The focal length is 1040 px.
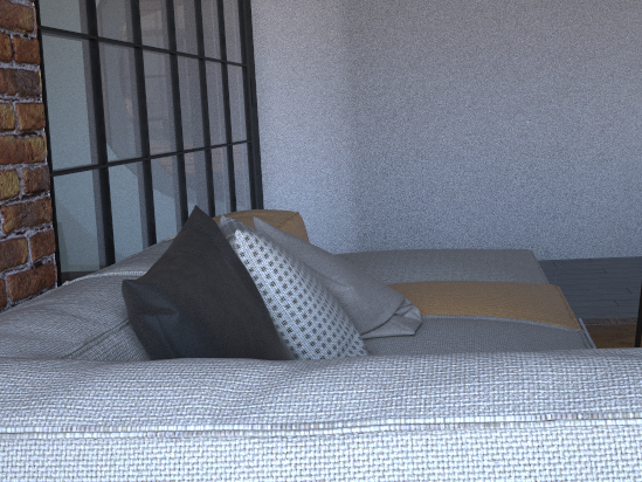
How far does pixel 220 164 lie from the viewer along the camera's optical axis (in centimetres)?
456

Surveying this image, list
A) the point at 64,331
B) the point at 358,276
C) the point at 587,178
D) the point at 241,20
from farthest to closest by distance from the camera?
the point at 587,178 → the point at 241,20 → the point at 358,276 → the point at 64,331

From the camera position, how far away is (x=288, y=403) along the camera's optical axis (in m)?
1.05

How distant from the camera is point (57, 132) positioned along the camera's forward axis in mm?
2744

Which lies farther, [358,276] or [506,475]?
[358,276]

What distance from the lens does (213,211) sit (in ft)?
14.4

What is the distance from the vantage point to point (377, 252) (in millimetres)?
3875

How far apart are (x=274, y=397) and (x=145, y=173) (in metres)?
2.52

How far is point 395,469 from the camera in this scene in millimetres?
988

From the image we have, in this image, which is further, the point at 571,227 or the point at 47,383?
the point at 571,227

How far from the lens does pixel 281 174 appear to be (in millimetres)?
6233

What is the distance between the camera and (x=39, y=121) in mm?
2122

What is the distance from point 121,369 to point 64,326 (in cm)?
41

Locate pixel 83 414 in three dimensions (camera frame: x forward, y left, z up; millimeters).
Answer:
(1061, 241, -176)

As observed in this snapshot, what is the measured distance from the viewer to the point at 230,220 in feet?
7.54

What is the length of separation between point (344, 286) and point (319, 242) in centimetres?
405

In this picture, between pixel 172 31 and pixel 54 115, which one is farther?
pixel 172 31

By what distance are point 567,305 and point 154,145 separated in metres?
1.54

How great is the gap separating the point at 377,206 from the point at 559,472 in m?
5.23

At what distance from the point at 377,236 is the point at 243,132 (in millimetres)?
1430

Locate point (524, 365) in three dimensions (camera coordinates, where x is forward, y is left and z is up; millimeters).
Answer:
(1063, -208, -127)

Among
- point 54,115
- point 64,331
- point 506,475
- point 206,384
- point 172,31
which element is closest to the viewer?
point 506,475

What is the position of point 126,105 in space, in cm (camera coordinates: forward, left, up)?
(332, 62, 43)
